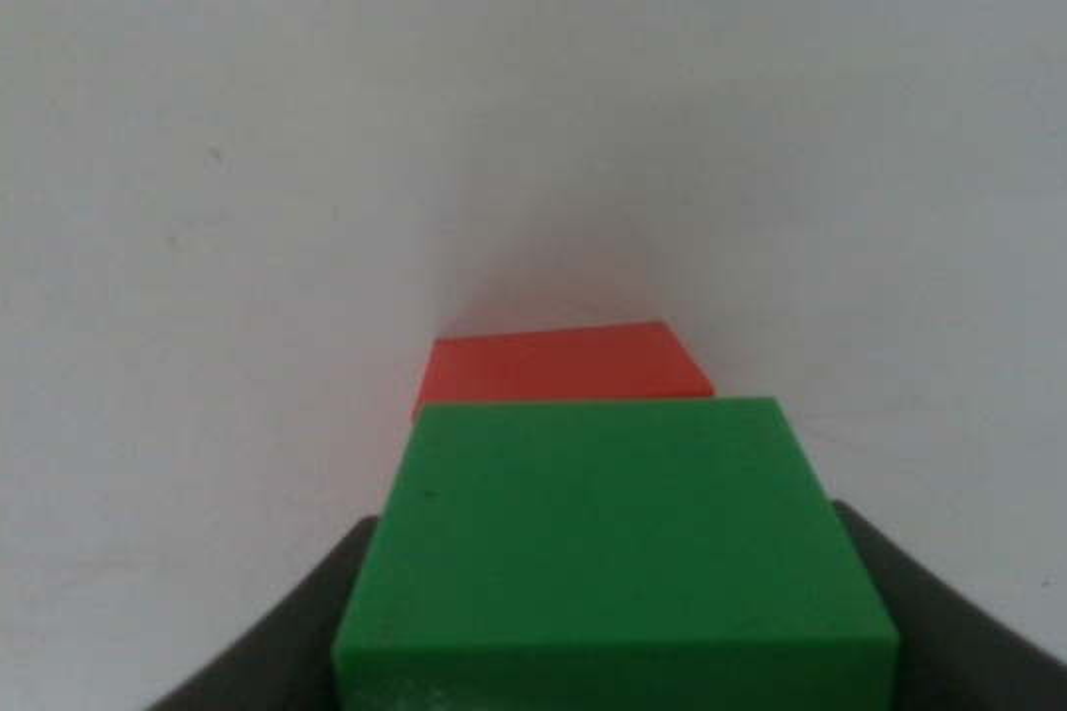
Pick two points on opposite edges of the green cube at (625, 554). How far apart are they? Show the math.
Real span ≈ 5.1 cm
Endpoints: (368, 554), (854, 554)
Span in pixels = 854 - 368 = 486 px
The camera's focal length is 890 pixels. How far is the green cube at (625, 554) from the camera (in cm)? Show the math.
Depth = focal length · real span / span in pixels = 890 · 5.1 / 486 = 9.3 cm
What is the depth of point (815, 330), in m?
0.197
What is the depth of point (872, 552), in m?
0.101
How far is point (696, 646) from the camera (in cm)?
8.0
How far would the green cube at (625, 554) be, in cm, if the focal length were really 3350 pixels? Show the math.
Depth = focal length · real span / span in pixels = 3350 · 5.1 / 486 = 35.2 cm
